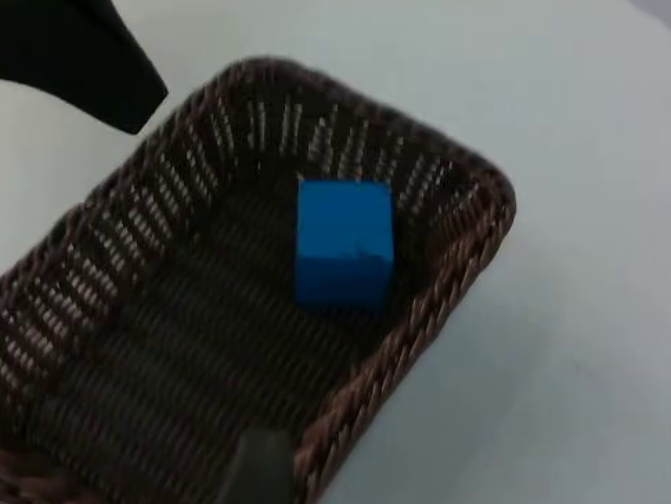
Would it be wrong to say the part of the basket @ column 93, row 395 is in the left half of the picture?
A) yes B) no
B

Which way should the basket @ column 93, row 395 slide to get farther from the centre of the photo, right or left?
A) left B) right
A

